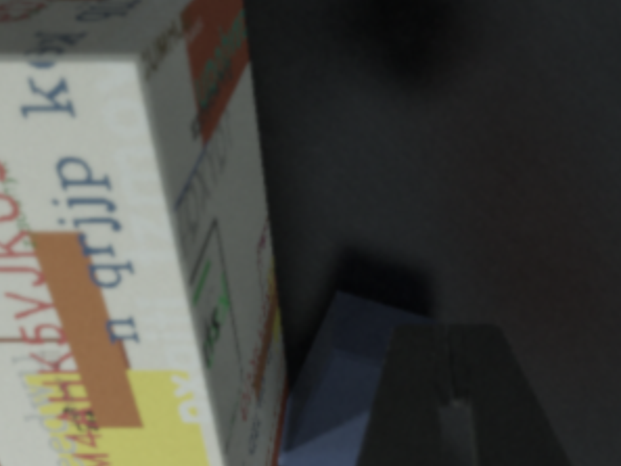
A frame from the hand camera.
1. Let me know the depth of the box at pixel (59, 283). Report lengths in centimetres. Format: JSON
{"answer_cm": 10.5}
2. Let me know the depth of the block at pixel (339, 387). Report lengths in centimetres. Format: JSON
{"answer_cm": 17.3}
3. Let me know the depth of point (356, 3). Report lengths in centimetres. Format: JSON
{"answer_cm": 14.4}
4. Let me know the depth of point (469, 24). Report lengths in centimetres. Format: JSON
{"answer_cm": 14.3}
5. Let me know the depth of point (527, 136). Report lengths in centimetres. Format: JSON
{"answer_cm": 15.7}
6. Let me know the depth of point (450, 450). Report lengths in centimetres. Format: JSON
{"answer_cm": 22.3}
